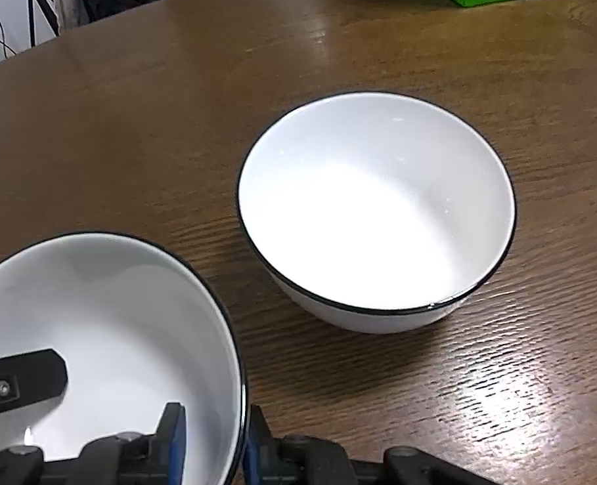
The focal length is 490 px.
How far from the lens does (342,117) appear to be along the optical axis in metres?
0.233

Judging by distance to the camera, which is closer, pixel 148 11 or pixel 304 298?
pixel 304 298

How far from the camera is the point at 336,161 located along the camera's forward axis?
0.239 m

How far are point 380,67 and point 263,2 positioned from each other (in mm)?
148

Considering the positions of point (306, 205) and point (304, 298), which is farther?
point (306, 205)

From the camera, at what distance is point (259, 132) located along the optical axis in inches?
12.27

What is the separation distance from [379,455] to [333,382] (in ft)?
0.132

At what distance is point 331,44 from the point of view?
1.188ft

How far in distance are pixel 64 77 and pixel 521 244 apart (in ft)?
1.272

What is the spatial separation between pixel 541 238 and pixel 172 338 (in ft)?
0.678

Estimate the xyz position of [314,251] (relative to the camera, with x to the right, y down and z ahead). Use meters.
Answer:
(0.008, 0.004, 0.235)

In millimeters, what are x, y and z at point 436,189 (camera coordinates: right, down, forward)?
(69, -27, 236)

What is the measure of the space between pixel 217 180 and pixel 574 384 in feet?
0.750

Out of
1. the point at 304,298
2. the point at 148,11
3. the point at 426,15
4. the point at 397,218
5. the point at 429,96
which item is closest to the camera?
the point at 304,298

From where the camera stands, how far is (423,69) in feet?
1.102

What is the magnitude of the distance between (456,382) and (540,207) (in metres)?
0.120

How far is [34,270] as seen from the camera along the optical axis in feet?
0.457

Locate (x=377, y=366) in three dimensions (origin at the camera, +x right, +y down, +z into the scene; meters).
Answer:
(0.037, 0.056, 0.218)

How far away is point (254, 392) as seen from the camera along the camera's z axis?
0.216m

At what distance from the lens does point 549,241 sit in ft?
0.812

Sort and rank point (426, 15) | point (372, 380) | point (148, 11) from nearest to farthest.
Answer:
point (372, 380) → point (426, 15) → point (148, 11)

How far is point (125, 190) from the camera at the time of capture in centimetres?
29.6

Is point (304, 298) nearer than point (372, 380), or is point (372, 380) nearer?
point (304, 298)
